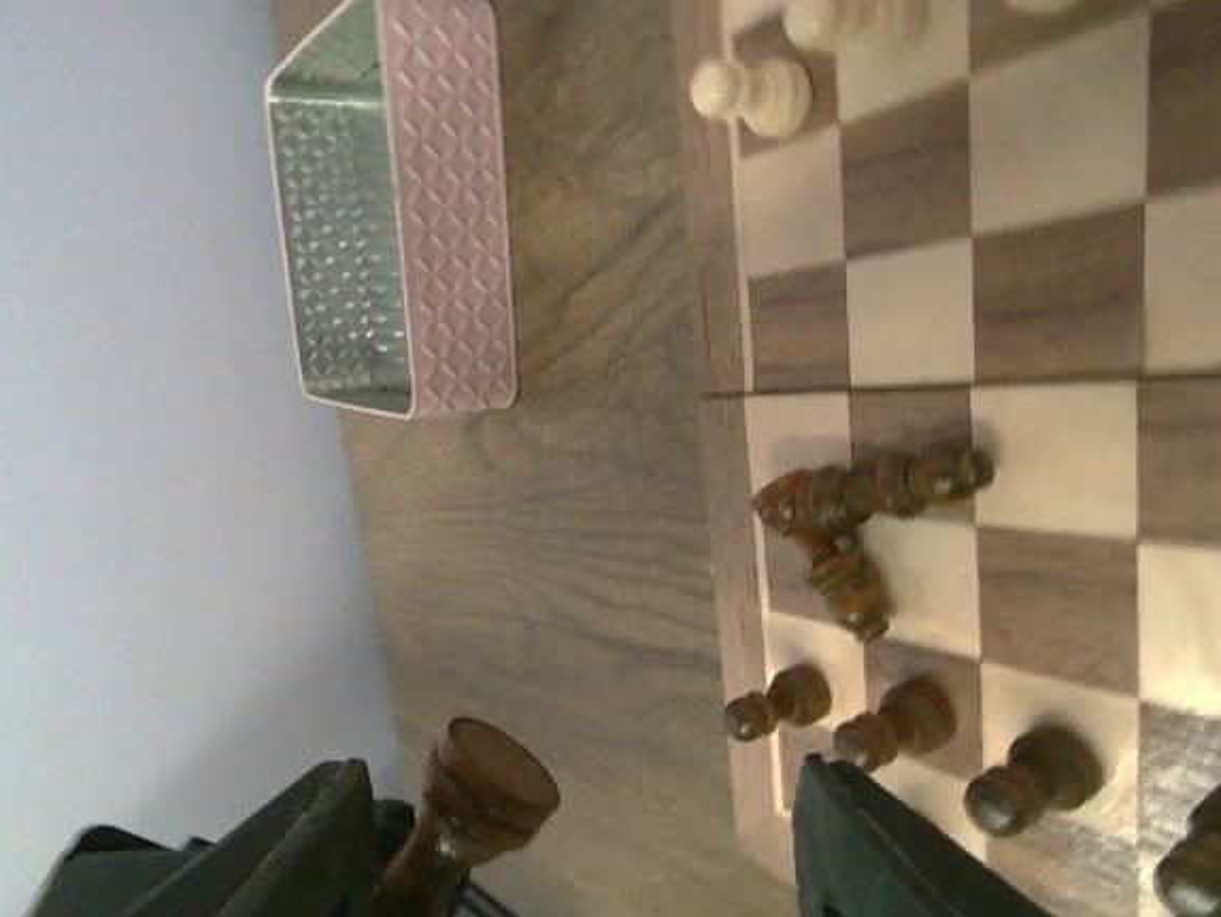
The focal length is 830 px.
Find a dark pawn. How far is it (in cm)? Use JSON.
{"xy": [1054, 771], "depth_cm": 15.7}
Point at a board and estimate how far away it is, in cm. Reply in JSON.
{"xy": [992, 249], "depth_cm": 15.9}
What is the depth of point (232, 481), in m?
0.621
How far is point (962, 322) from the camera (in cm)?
16.6
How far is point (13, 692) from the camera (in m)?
0.547
